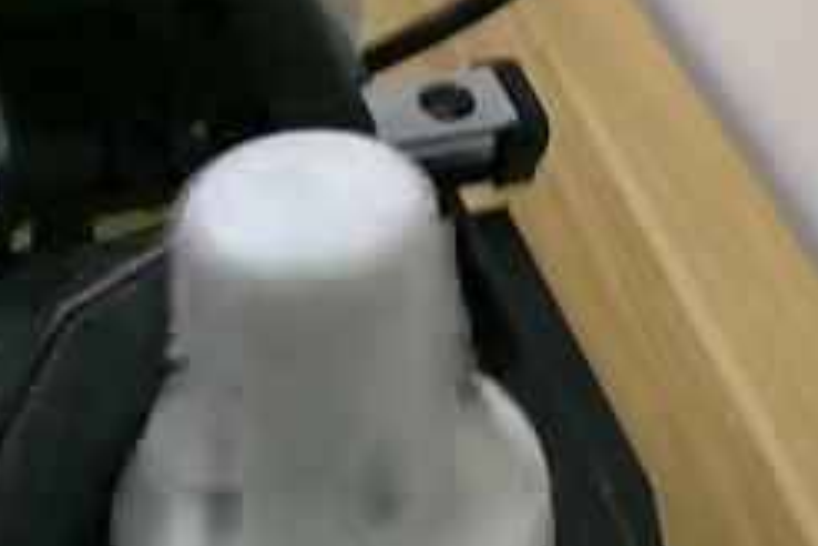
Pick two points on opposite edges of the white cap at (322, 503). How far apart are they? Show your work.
Real size: about 2.6 cm
Edge pixels: (113, 530), (545, 476)
Size in the image = sqrt((545 - 113)^2 + (530 - 476)^2) = 435 px
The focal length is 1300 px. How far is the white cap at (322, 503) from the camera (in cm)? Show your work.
Depth = focal length * real size / size in the image = 1300 * 2.6 / 435 = 7.8 cm
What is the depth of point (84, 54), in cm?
12.5
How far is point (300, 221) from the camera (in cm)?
7.0
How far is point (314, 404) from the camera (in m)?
0.070
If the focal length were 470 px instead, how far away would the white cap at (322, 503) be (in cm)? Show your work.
Depth = focal length * real size / size in the image = 470 * 2.6 / 435 = 2.8 cm
